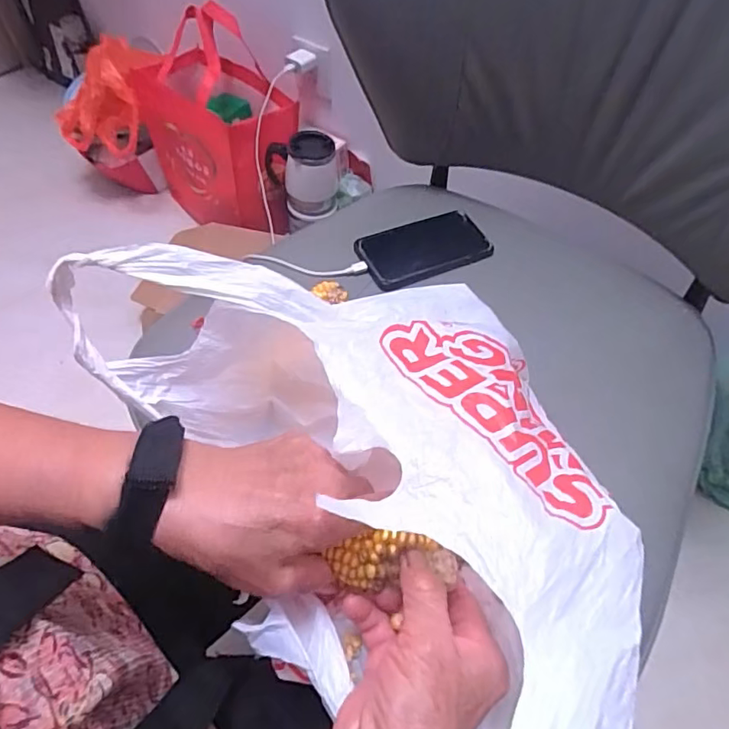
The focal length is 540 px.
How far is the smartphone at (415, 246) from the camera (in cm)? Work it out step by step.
Edges: (367, 268), (483, 233)
Actual span across the view ≈ 12.5 cm
Apparent span = √((483 − 367)² + (268 − 233)²) = 121 px
Depth = focal length × actual span ÷ apparent span = 540 × 12.5 ÷ 121 = 55.8 cm
